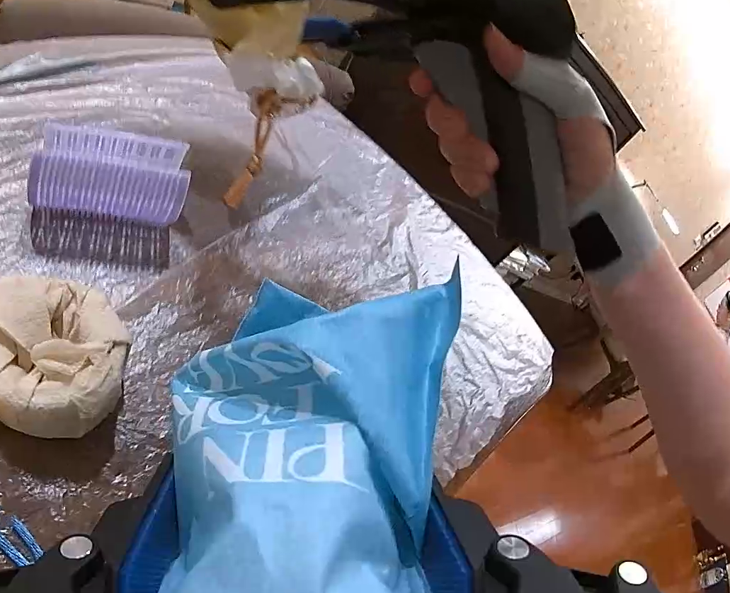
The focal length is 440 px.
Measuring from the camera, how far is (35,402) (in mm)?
97

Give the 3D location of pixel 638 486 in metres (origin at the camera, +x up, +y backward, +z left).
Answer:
(-1.216, -2.439, -2.008)

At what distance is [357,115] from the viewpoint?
1209 millimetres

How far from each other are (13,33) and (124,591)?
1126 mm

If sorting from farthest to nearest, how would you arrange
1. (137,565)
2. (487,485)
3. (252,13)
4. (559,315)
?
(559,315), (487,485), (252,13), (137,565)

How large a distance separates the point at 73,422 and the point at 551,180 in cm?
21.7

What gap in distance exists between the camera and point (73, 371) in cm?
11.0

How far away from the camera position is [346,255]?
0.267 m

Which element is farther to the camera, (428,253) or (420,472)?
(428,253)

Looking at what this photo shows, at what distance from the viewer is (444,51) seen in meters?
0.190

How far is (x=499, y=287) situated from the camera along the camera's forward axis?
374mm

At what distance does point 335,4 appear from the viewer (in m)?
1.131

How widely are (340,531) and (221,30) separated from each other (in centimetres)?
23.4

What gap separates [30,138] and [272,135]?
0.179 metres

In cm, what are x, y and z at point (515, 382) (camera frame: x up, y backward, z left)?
(-5.8, -29.6, -10.9)

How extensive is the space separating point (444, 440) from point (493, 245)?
1382 mm

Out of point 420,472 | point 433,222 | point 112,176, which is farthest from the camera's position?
point 433,222

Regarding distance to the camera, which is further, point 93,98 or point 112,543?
point 93,98

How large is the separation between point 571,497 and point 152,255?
226.5 cm

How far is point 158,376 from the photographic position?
5.88 inches

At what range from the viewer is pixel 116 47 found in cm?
29.2

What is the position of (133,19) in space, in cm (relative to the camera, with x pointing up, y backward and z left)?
(66.6, -75.1, 48.3)

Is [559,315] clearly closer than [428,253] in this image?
No
